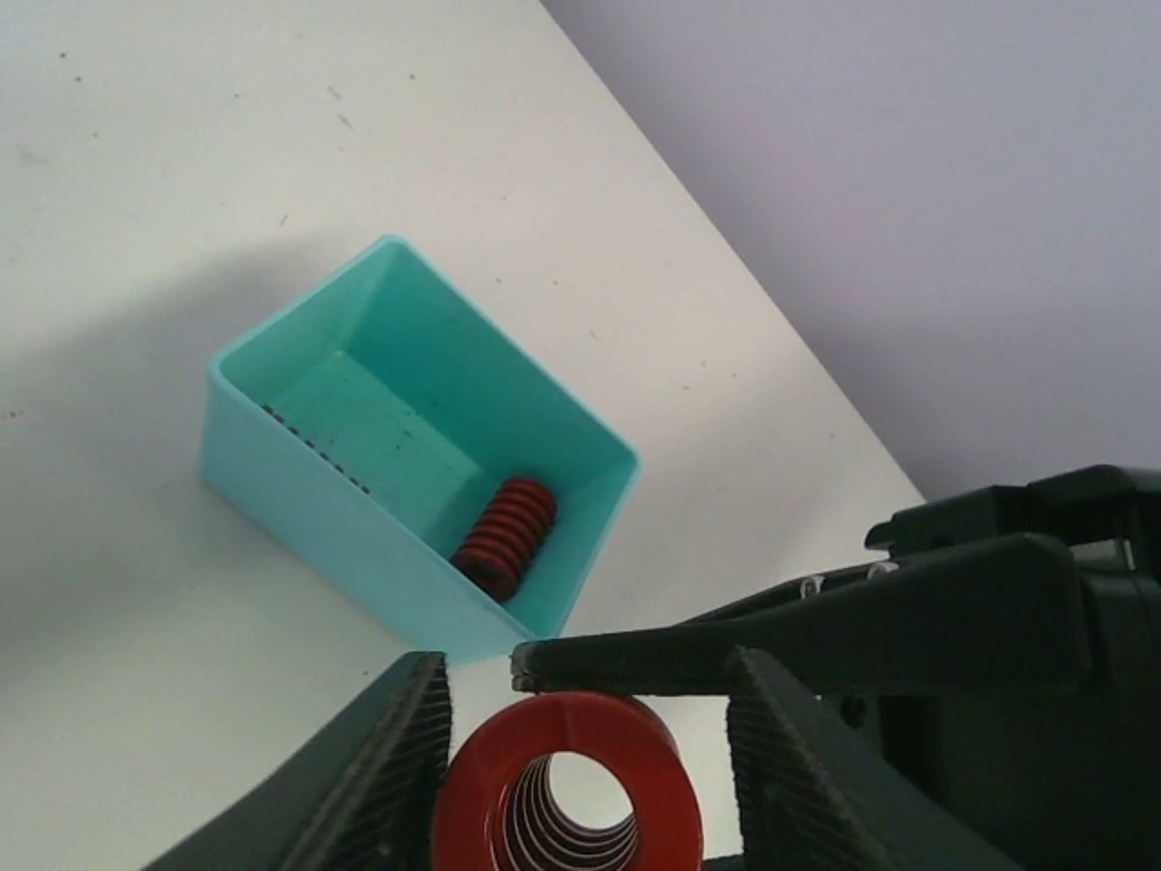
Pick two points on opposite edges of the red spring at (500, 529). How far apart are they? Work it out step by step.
Real size ≈ 2.8 cm
Edges: (481, 516), (534, 552)
Size in pixels = √((534 − 481)² + (552 − 516)²) = 64 px
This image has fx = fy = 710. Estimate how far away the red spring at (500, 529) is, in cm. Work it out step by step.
Depth = focal length × real size ÷ size in pixels = 710 × 2.8 ÷ 64 = 31.1 cm
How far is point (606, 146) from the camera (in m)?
0.579
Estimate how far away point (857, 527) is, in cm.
53.7
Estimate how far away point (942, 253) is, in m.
0.562
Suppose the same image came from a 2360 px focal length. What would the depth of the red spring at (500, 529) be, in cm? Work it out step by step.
Depth = focal length × real size ÷ size in pixels = 2360 × 2.8 ÷ 64 = 103.2 cm
